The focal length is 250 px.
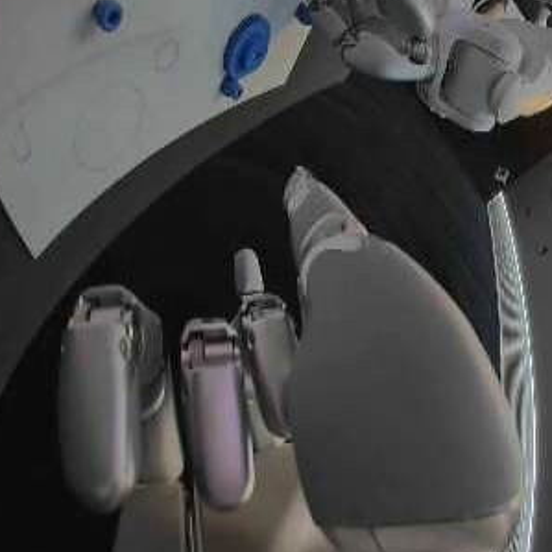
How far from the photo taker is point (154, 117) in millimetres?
202

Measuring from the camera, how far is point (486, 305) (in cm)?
128.3

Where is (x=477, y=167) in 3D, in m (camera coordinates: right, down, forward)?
(2.025, -0.958, 1.936)

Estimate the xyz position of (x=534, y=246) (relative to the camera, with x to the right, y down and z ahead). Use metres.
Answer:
(1.967, -0.228, 1.241)

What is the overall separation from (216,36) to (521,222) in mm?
2533

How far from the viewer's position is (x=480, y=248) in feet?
5.035

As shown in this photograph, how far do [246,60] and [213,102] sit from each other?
5.8 cm

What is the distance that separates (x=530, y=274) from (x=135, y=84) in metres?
2.163

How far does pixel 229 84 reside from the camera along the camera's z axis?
0.813 ft

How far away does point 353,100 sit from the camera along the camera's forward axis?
4.485 feet

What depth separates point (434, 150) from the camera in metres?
1.727

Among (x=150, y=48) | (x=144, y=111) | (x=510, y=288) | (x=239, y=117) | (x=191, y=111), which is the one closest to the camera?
(x=150, y=48)

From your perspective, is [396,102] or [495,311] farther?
[396,102]

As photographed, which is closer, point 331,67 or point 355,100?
point 331,67

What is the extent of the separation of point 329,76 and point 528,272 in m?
1.844

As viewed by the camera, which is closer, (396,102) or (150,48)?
(150,48)

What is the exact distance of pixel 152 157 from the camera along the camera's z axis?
0.826ft

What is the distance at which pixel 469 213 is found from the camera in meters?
1.657

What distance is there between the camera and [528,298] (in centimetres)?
110.3

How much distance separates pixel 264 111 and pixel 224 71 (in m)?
0.193

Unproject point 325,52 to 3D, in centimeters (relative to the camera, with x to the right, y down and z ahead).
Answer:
(8.5, -36.3, 42.4)

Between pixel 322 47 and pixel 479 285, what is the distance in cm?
163.6

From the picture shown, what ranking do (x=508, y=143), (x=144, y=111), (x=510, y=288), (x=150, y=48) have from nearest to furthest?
(x=150, y=48)
(x=144, y=111)
(x=510, y=288)
(x=508, y=143)
